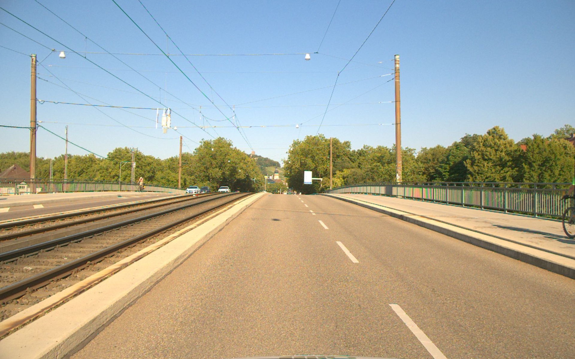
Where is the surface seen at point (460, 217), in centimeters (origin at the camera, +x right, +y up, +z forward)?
(576, -134, 1652)

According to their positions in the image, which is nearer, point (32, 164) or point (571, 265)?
point (571, 265)

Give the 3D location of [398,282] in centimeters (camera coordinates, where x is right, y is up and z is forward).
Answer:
(158, -150, 718)

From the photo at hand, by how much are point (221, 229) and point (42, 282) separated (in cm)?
781

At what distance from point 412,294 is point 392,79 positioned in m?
36.9

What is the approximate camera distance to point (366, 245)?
36.6ft

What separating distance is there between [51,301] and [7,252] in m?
4.95

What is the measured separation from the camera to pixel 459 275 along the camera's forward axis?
7739 mm

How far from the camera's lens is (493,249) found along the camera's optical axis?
34.8 feet

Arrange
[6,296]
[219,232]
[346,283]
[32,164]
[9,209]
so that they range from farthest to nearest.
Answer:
[32,164] → [9,209] → [219,232] → [346,283] → [6,296]

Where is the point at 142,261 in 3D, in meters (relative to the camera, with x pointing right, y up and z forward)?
(-2.37, -1.29, 7.66)

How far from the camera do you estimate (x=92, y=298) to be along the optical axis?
5.37 metres

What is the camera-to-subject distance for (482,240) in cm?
1150

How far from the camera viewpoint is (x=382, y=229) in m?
14.5

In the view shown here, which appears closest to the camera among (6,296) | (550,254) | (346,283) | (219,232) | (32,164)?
(6,296)

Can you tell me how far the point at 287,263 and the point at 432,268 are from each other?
254 cm

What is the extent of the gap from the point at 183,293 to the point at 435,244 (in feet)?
22.4

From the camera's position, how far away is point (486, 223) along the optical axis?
1460 cm

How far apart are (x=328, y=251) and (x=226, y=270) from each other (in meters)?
2.86

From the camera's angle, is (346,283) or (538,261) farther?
(538,261)

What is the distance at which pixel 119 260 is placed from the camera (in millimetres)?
8619

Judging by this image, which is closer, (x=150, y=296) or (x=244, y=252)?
(x=150, y=296)

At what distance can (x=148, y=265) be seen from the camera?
7.51 meters
